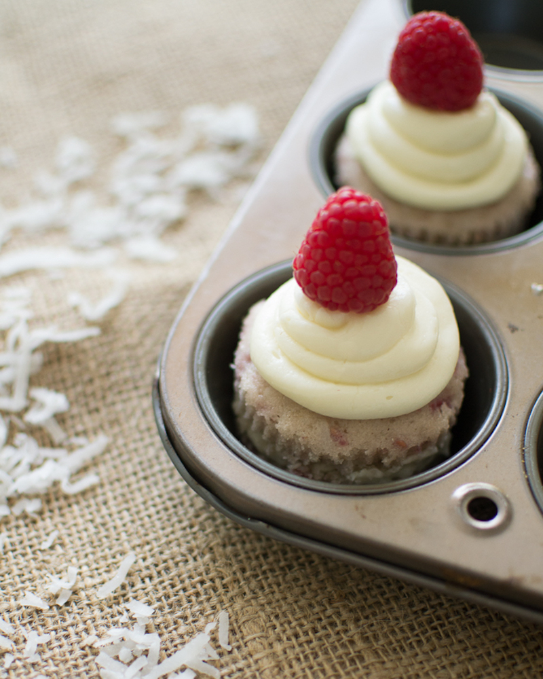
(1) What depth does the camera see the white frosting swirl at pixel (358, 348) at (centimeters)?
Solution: It's 21.4 cm away.
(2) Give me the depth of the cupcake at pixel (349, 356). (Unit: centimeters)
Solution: 21.6 cm from the camera.
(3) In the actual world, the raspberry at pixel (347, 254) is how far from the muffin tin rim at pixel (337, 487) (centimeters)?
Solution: It comes to 4.9 cm.
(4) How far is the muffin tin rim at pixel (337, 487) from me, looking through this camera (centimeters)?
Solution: 21.2 cm from the camera.
